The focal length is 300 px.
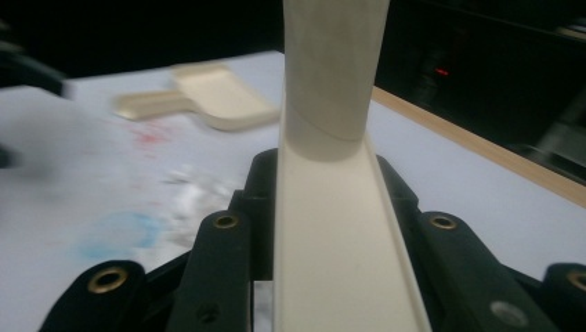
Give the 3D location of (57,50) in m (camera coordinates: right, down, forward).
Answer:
(-0.490, -0.240, 0.622)

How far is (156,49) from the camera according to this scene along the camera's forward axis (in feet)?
2.47

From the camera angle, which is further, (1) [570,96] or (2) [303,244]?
(1) [570,96]

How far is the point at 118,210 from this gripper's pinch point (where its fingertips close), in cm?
19.9

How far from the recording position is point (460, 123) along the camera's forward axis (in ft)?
5.56

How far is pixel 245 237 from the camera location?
67mm

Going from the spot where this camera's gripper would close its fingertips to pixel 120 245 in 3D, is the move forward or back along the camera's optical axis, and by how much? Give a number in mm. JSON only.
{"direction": "forward", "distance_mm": 103}

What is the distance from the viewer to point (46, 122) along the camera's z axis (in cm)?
32.2

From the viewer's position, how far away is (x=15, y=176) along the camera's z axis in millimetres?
256

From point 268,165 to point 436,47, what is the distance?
1983 mm

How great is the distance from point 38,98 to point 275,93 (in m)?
0.30

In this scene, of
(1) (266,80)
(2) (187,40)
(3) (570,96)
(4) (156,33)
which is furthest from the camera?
(3) (570,96)

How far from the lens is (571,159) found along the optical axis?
1.29 metres

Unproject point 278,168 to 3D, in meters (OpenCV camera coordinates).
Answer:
(-0.004, 0.001, 0.090)

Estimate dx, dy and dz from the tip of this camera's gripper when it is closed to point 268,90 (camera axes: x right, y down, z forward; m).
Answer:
(-0.045, -0.120, 0.343)

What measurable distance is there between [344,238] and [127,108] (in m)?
0.35

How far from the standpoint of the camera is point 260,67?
52.6 centimetres

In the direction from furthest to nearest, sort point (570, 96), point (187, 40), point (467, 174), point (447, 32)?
point (447, 32) → point (570, 96) → point (187, 40) → point (467, 174)

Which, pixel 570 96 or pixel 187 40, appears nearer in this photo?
pixel 187 40

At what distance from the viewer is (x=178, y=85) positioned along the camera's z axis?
0.39 meters

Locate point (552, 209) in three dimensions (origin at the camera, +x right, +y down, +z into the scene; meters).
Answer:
(0.270, 0.046, 0.309)

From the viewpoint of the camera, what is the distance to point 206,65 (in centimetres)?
46.6

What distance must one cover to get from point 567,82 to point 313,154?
166.6 cm

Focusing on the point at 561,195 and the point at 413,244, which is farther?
the point at 561,195

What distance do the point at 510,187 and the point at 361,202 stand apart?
33.9cm

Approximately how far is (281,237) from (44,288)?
198mm

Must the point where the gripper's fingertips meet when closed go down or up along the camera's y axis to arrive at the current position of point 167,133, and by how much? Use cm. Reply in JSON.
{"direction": "up", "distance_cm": 4.2}
